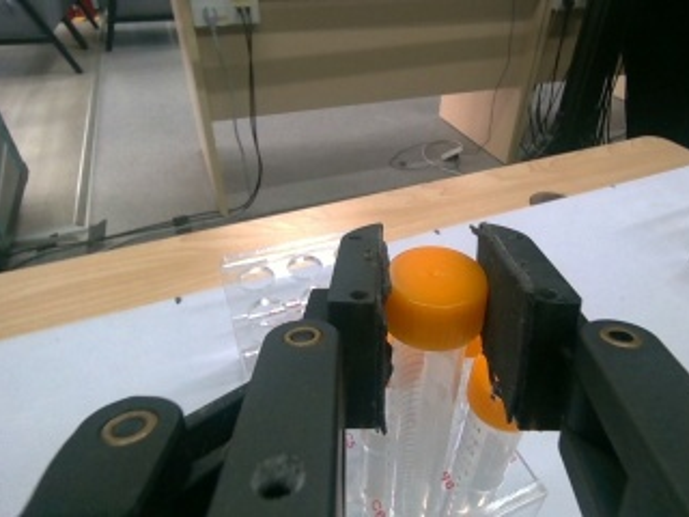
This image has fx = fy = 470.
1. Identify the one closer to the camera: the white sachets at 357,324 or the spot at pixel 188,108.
I don't see the white sachets anywhere in the frame.
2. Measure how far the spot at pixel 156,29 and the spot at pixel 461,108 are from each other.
Roughly 9.0 ft in a straight line.
